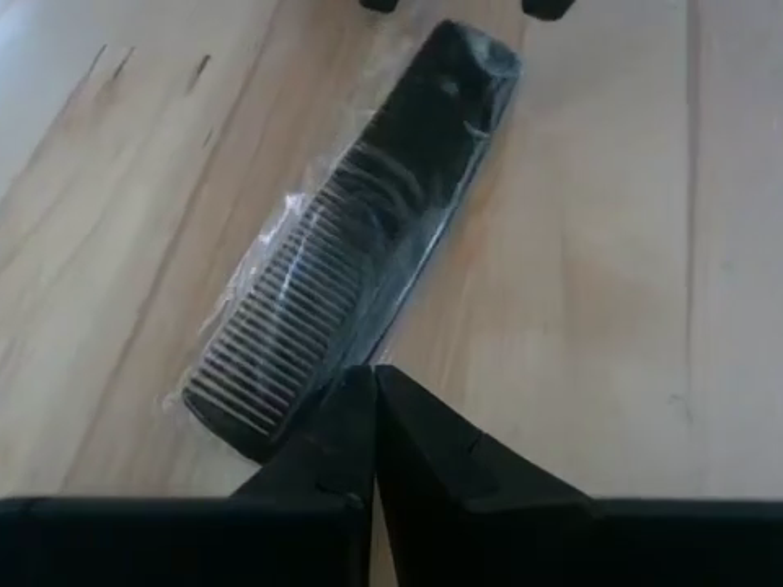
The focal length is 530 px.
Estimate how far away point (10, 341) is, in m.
0.126
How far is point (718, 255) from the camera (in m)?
0.117
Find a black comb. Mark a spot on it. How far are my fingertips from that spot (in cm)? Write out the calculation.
Where the fingertips would meet: pixel (380, 391), depth ≈ 11.0 cm
Black comb: pixel (304, 326), depth ≈ 10.9 cm
Forward = object depth − fingertip depth = 10.9 − 11.0 = -0.1 cm
Right of the fingertips ≈ -1.6 cm
Down from the fingertips ≈ -1.3 cm
Total distance = √(forward² + right² + down²) = √((-0.1)² + (-1.6)² + (-1.3)²) = 2.1 cm
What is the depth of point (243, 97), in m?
0.149
